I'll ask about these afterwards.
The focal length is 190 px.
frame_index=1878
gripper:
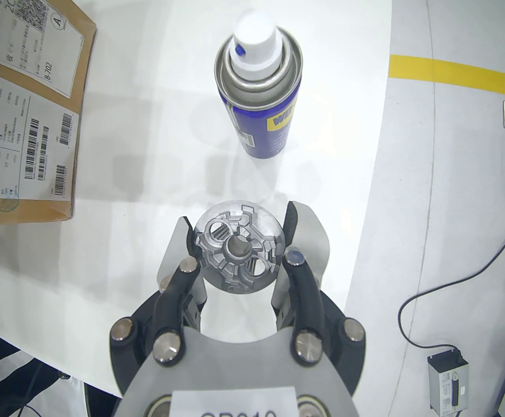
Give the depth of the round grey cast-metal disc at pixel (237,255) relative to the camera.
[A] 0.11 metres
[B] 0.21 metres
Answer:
A
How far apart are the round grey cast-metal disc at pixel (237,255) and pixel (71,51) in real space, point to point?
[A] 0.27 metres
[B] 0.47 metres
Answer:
A
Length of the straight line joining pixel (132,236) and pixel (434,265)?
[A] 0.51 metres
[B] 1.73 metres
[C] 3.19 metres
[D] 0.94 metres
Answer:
D
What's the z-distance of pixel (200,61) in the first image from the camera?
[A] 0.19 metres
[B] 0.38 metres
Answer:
A
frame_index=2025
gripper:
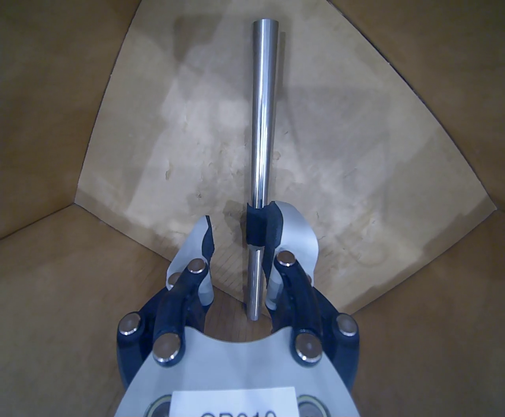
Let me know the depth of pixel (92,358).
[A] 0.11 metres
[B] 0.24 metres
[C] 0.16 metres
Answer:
A
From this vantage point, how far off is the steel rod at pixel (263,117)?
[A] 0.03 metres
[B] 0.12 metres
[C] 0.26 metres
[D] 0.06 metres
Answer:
B
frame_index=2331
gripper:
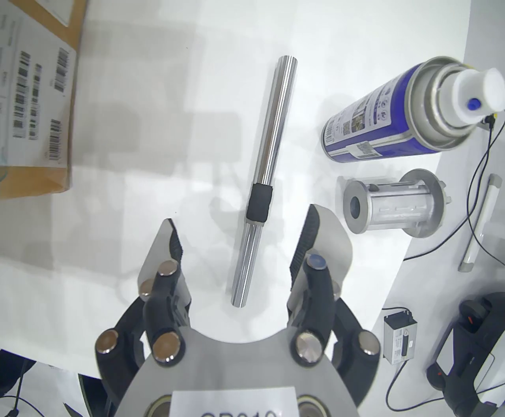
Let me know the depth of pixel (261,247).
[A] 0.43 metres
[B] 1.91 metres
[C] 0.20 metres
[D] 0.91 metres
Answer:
C
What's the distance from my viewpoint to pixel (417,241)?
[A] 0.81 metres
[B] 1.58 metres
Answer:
A
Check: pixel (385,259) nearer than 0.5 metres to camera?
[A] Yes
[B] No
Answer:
A
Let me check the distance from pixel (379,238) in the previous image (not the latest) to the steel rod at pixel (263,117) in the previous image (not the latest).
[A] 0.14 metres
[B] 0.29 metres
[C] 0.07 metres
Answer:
A
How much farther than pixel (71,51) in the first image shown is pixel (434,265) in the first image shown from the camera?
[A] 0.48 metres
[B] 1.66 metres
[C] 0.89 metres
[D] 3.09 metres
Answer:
A
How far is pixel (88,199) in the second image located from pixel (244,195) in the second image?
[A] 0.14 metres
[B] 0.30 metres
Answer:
A
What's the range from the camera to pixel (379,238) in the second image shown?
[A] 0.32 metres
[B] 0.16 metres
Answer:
B
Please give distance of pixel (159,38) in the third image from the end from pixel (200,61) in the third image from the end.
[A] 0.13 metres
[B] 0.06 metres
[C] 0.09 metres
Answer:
B
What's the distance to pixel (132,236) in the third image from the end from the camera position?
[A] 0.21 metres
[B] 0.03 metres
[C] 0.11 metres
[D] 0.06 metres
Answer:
A
